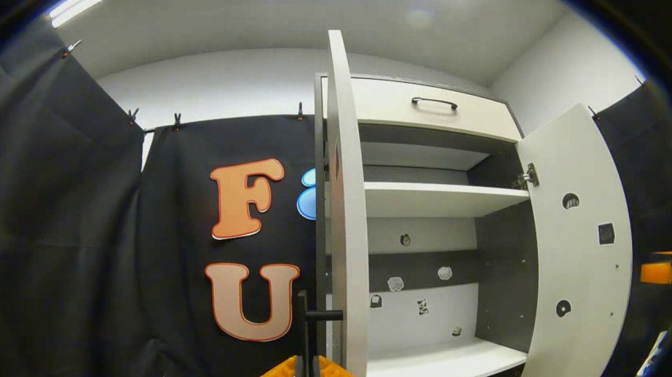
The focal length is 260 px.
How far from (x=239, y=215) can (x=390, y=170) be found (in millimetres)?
203

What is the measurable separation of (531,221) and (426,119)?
0.472ft

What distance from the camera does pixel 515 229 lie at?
0.21 m

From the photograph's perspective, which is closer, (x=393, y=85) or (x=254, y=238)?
(x=393, y=85)

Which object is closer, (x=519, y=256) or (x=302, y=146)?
(x=519, y=256)

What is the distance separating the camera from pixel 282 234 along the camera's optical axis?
31.9cm

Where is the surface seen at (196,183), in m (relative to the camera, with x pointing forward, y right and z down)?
(0.335, -0.202, -0.015)

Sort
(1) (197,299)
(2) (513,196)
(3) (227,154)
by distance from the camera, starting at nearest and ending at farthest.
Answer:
(2) (513,196)
(1) (197,299)
(3) (227,154)

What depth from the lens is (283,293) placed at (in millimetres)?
289

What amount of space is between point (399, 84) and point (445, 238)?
0.20 meters

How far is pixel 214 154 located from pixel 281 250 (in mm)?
197

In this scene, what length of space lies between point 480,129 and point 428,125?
0.180 ft

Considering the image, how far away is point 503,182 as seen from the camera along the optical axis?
23.7 cm

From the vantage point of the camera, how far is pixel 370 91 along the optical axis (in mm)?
210

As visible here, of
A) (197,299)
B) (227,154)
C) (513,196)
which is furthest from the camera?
(227,154)

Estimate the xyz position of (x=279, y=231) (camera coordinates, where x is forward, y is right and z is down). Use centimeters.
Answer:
(32.0, -7.3, 6.3)

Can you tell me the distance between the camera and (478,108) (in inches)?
8.47

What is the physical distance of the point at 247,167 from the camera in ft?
1.14

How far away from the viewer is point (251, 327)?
26.8 cm

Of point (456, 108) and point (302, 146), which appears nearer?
point (456, 108)

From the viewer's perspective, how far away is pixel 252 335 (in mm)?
264

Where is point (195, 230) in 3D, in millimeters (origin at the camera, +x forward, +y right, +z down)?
(309, -193, 60)

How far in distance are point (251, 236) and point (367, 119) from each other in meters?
0.22
